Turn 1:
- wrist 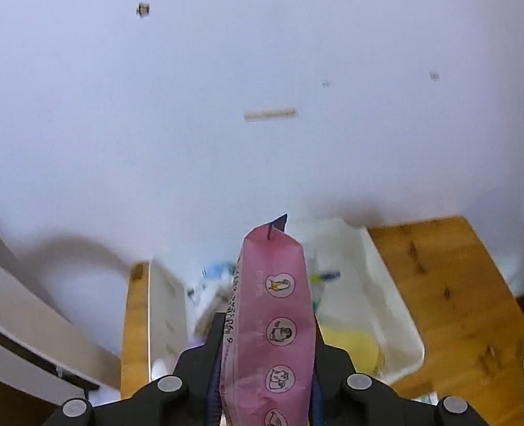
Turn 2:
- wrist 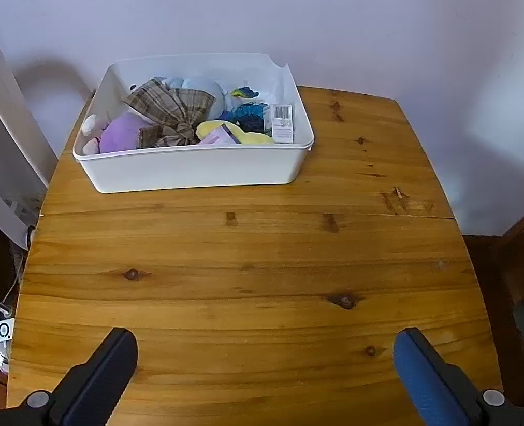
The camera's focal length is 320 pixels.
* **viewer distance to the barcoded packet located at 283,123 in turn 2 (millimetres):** 454
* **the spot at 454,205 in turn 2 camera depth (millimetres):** 998
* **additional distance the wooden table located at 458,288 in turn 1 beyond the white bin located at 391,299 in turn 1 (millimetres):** 73
